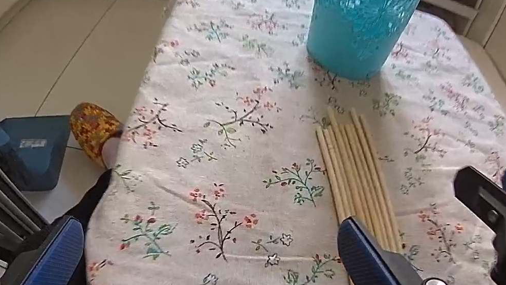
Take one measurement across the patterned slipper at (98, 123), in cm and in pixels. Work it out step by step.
Physical span ≈ 10.2 cm
Opposite edges: (81, 147), (109, 111)
Span in pixels = sqrt((109 - 81)^2 + (147 - 111)^2) = 46 px
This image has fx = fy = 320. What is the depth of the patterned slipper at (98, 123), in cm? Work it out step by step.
Distance = focal length * physical span / span in pixels = 320 * 10.2 / 46 = 71.0 cm
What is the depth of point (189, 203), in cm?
23.0
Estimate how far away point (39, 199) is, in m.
0.670
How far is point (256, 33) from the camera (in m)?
0.375
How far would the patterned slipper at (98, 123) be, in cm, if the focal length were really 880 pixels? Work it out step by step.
Distance = focal length * physical span / span in pixels = 880 * 10.2 / 46 = 195.1 cm
